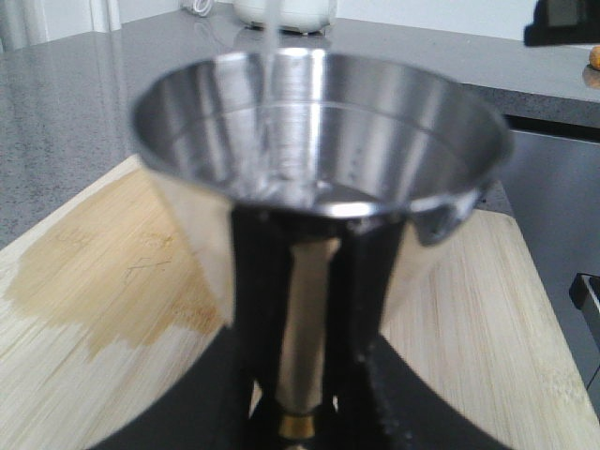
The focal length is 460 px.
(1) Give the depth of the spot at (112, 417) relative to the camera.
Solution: 164 mm
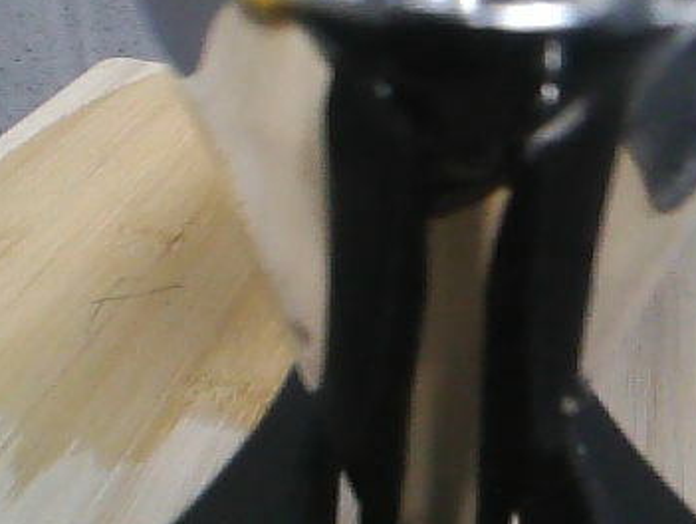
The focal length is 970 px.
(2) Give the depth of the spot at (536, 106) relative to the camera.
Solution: 68 mm
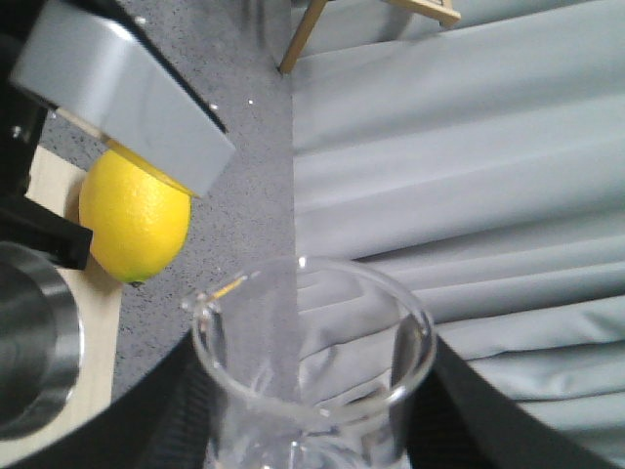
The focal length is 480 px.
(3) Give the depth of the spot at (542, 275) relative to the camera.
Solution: 535 mm
